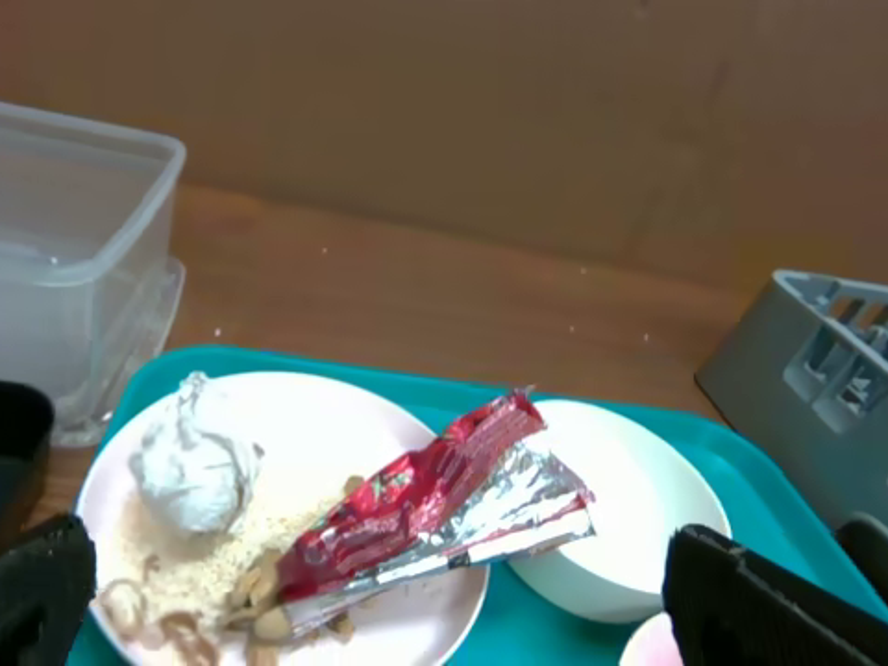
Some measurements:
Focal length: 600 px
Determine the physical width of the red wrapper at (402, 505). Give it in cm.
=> Approximately 3.3 cm.
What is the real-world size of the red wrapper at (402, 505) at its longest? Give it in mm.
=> It's about 119 mm long.
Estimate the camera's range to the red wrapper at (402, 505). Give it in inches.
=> About 9.4 in from the camera.
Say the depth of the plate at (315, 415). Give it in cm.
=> It's roughly 34.2 cm from the lens.
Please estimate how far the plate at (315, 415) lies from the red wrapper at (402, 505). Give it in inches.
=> Straight line: 4.5 in.
